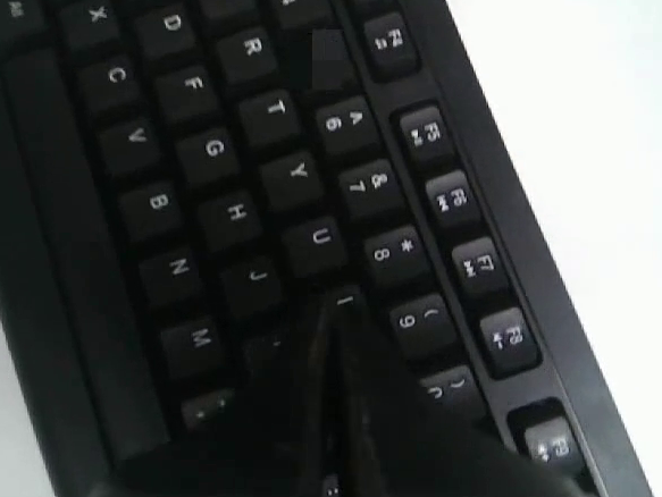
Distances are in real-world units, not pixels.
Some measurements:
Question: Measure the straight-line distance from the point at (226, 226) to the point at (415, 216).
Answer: 50 mm

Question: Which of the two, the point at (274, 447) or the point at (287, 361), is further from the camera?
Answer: the point at (287, 361)

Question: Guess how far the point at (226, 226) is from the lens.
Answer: 148 mm

